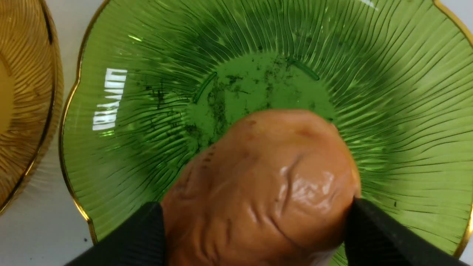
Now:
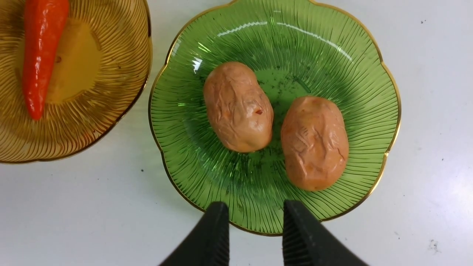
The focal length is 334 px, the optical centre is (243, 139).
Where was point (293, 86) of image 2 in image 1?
[289, 74]
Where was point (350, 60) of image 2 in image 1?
[377, 10]
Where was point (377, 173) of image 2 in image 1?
[463, 210]
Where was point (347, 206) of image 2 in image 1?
out of view
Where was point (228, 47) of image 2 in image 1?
[177, 33]
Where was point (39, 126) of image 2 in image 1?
out of view
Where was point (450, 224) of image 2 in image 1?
out of view
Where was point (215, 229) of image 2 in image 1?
on the gripper
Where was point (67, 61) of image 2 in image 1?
out of view
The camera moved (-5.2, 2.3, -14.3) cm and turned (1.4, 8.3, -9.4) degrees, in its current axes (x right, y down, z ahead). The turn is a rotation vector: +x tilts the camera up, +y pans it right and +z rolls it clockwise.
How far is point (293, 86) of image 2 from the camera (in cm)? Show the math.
In image 1: (289, 74)
Lens distortion: small
Corrected for the turn = (289, 74) rotated by (-1.4, -8.3, 9.4) degrees = (250, 87)
Shift in x = 250 - 293 = -43 px
Pixels from centre = 250 - 243 = 7 px
Depth = (focal length * move right - pixels from centre * move ahead) / shift = (334 * (-5.2) - 7 * (-14.3)) / (-43) = (-1736.8 - (-100.1)) / (-43) = -1636.7 / (-43) = 38.1 cm
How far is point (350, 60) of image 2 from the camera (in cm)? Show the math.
In image 1: (377, 10)
Lens distortion: small
Corrected for the turn = (377, 10) rotated by (-1.4, -8.3, 9.4) degrees = (340, 44)
Shift in y = 44 - 60 = -16 px
Pixels from centre = 44 - 139 = -95 px
Depth = (focal length * move down - pixels from centre * move ahead) / shift = (334 * 2.3 - (-95) * (-14.3)) / (-16) = (768.2 - 1358.5) / (-16) = -590.3 / (-16) = 36.9 cm
